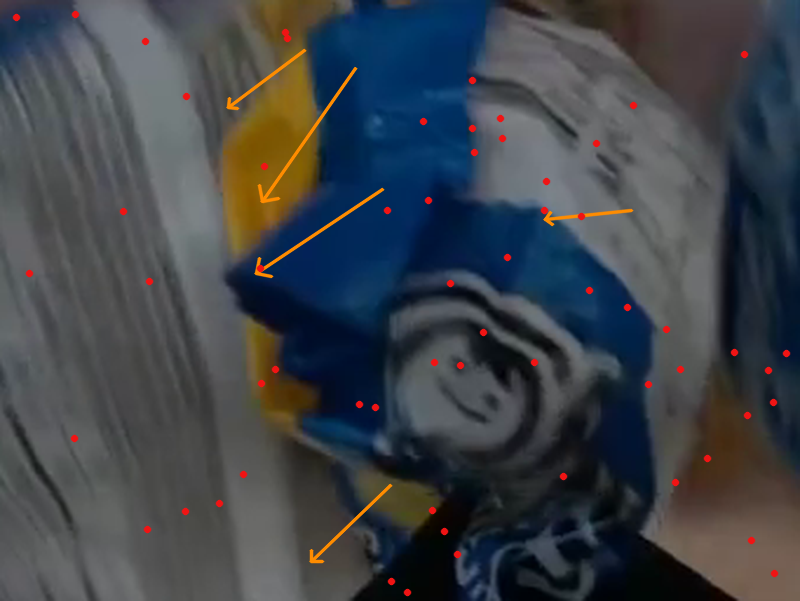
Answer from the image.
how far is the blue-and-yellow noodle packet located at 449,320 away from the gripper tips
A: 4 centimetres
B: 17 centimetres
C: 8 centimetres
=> A
